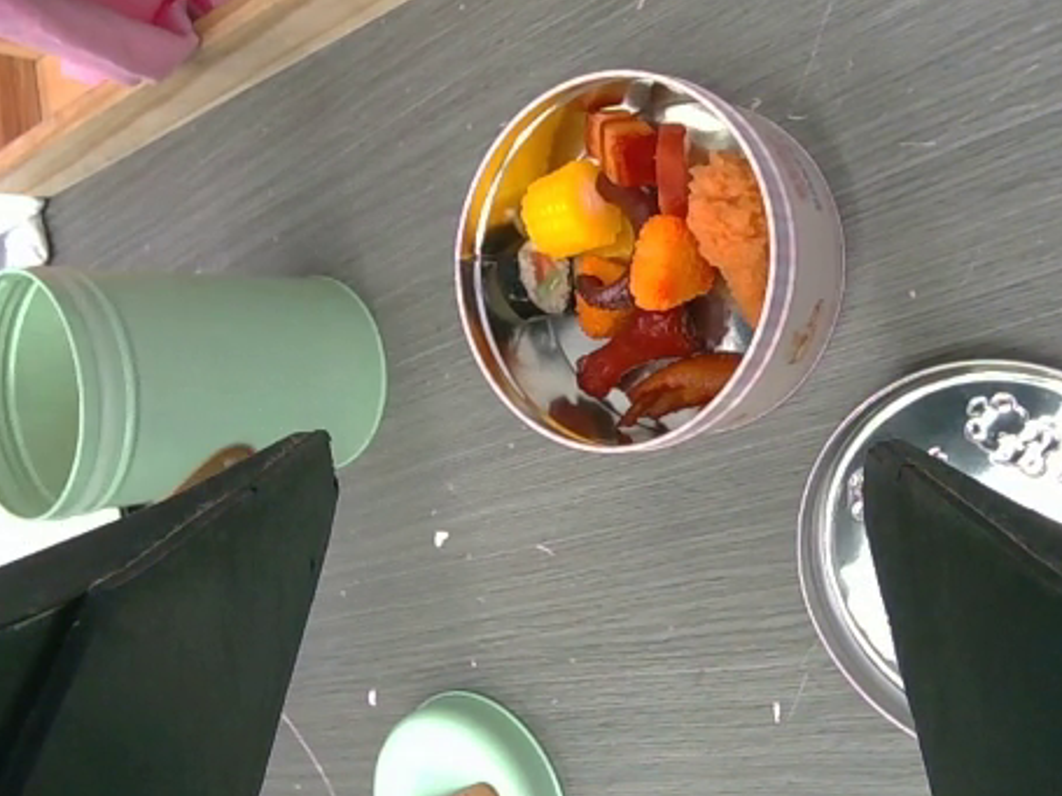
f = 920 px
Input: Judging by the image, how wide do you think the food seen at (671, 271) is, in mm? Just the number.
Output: 26
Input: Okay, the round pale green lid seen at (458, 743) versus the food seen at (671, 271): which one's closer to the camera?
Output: food
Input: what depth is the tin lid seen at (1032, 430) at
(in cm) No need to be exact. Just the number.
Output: 31
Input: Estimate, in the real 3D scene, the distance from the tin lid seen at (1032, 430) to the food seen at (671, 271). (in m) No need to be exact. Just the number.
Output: 0.13
